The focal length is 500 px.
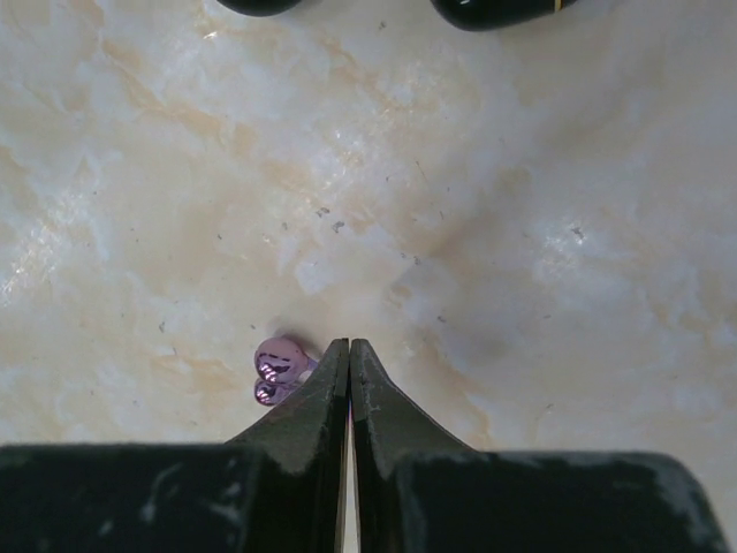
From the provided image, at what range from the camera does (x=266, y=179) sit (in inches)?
6.51

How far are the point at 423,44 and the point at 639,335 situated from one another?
0.110 meters

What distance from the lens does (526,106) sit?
0.457 feet

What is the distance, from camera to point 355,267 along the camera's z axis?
17.0 cm

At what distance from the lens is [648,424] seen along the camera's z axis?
6.52 inches

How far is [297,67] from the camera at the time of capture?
0.492 feet

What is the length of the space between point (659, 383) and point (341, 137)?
128 millimetres

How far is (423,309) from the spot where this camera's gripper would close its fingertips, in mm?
33

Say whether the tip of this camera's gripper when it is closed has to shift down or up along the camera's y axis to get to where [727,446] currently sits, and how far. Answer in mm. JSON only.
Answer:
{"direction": "down", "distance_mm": 34}

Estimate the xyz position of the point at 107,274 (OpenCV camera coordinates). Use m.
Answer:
(-0.104, -0.001, 0.196)

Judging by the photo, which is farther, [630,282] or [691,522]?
[630,282]

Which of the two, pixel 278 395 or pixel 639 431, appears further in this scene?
pixel 278 395

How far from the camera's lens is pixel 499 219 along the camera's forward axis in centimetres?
15.3

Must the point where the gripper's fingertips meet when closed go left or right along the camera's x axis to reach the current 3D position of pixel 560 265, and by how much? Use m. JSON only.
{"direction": "right", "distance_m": 0.064}

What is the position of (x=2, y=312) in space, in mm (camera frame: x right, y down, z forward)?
(-163, 16, 218)

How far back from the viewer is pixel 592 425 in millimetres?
171

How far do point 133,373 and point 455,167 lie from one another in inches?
6.32

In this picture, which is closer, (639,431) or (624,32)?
(624,32)

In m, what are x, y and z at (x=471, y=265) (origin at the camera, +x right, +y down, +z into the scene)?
(0.033, -0.003, 0.160)

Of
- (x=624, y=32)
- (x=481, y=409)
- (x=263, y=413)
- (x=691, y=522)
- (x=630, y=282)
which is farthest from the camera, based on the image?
(x=263, y=413)

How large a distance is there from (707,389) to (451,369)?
0.080 meters

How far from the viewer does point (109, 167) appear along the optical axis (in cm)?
17.8

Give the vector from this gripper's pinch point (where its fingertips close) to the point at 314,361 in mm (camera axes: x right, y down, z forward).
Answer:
(-15, 10, 38)

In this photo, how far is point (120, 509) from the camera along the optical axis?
3.1cm

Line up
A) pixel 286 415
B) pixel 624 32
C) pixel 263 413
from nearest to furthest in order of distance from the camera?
pixel 286 415, pixel 624 32, pixel 263 413

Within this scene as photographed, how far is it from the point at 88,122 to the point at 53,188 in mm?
32

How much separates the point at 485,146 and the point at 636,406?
99 millimetres
